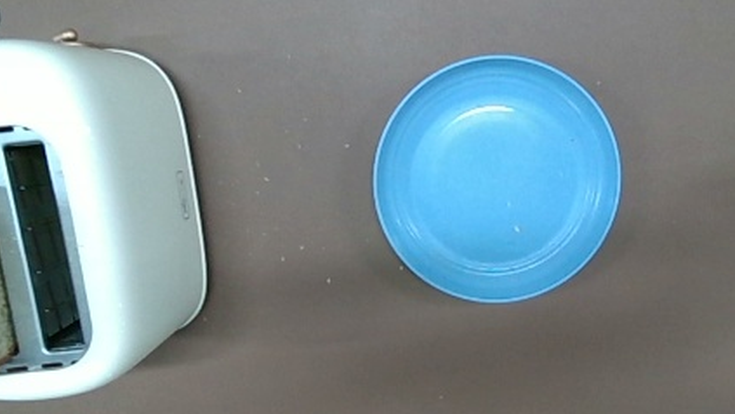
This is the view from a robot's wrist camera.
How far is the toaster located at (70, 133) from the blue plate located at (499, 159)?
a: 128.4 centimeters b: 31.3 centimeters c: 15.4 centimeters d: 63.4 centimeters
b
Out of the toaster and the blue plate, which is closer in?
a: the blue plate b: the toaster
b
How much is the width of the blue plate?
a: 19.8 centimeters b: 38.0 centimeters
a
